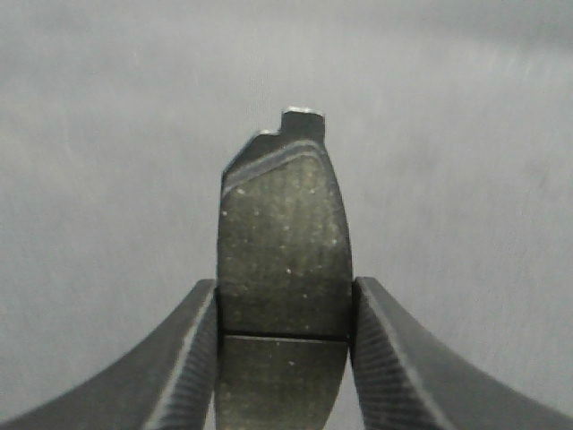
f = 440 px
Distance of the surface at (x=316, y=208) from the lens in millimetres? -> Approximately 108 mm.
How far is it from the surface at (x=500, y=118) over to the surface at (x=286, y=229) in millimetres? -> Approximately 413 mm.
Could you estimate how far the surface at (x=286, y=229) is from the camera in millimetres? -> Approximately 109 mm.
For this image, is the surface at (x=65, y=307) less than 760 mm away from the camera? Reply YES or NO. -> YES.
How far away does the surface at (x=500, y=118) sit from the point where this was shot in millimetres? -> Approximately 449 mm.
